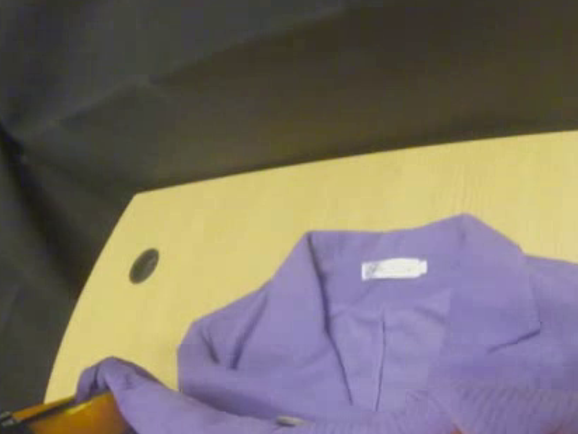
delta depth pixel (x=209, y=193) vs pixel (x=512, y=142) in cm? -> 23.2 centimeters
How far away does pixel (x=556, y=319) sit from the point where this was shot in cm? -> 25.6 centimeters
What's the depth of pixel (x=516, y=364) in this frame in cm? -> 25.1 centimeters
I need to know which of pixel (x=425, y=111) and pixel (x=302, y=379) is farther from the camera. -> pixel (x=425, y=111)
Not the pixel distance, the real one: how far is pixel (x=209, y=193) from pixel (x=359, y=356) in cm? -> 39.1 centimeters
